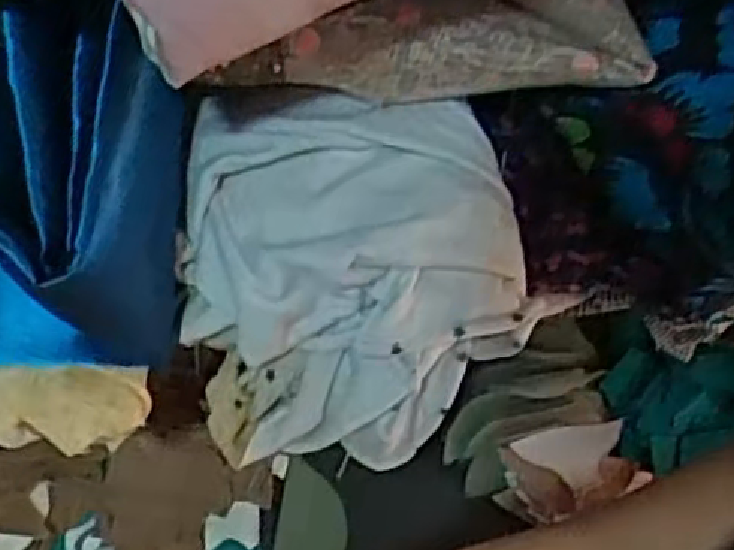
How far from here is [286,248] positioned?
50.5cm

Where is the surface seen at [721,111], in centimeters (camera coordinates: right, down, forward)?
(19.0, -8.8, 54.2)

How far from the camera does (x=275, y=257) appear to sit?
19.87 inches

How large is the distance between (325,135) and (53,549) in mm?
413

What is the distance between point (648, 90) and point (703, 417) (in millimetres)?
318

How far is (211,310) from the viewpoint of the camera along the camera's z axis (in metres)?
0.529

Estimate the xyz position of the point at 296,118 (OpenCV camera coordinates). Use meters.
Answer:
(-0.037, -0.081, 0.520)

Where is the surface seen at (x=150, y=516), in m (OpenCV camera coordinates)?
(-0.162, 0.180, 0.741)

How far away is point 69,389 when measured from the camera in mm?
515

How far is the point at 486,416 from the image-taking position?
0.748 m

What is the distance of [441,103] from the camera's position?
21.56 inches

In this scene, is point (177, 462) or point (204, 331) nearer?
point (204, 331)

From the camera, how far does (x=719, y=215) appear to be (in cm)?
52.8

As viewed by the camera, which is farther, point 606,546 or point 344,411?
point 344,411

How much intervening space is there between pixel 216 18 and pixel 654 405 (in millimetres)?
560

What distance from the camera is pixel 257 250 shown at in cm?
50.9

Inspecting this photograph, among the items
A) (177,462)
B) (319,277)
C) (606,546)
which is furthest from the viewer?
(177,462)

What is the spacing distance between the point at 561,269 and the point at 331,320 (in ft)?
0.437

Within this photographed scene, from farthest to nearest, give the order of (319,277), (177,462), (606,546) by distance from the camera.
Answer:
(177,462) → (319,277) → (606,546)

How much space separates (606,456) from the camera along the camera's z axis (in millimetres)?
759

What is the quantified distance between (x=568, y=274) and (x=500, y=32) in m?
0.137

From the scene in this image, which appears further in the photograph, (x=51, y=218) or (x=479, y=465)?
(x=479, y=465)

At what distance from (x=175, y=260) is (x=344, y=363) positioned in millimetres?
105
